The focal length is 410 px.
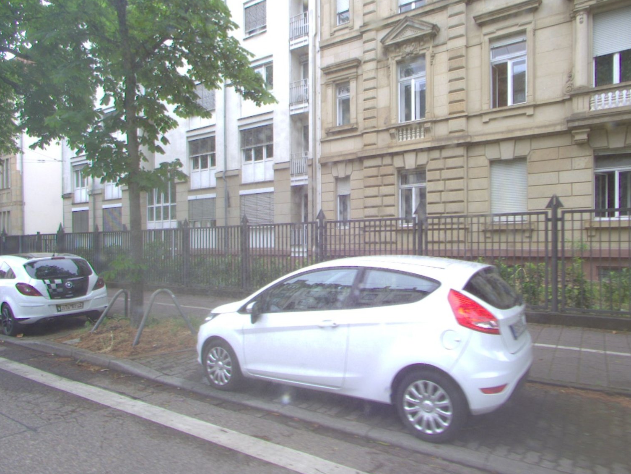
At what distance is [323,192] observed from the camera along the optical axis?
56.3 feet

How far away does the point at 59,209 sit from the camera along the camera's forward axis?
36628 millimetres

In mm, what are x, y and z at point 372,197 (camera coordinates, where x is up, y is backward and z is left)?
(1442, -15618, -2216)

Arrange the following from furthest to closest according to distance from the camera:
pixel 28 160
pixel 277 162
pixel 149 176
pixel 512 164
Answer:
pixel 28 160
pixel 277 162
pixel 512 164
pixel 149 176

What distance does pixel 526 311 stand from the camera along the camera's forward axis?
12.2ft

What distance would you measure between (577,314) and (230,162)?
54.3ft

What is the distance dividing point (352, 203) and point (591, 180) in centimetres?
813

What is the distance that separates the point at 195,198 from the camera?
21.9 m

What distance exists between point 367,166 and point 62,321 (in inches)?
424

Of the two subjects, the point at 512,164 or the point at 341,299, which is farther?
the point at 512,164

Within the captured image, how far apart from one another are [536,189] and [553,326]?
6.86 metres

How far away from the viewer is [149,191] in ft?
23.9

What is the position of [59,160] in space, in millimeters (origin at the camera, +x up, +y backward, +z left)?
(6181, -36753, 21489)

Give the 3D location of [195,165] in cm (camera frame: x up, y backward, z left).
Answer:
(376, -2328, 651)

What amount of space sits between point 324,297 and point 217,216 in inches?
652

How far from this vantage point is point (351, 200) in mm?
16717

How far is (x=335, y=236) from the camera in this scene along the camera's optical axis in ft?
54.9

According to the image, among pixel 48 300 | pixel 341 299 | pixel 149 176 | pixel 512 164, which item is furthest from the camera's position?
pixel 512 164

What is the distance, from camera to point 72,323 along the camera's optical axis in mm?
9074

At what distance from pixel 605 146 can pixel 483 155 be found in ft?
11.3

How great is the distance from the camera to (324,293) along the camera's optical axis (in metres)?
5.69

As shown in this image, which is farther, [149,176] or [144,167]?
[144,167]
